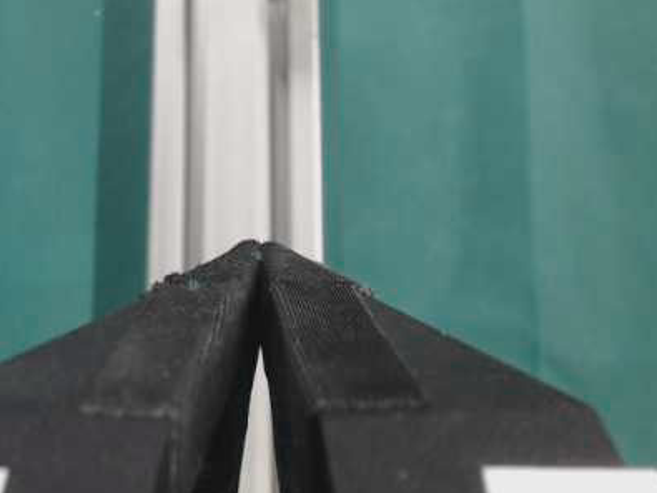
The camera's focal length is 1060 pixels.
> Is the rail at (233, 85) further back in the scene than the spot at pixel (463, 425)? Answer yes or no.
yes
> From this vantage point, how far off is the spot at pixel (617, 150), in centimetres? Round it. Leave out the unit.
39
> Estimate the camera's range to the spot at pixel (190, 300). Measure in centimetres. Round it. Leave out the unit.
9
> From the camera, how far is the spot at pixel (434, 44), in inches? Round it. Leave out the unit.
16
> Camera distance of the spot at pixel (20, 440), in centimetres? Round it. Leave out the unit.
6
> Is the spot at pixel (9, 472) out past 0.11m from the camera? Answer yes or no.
no
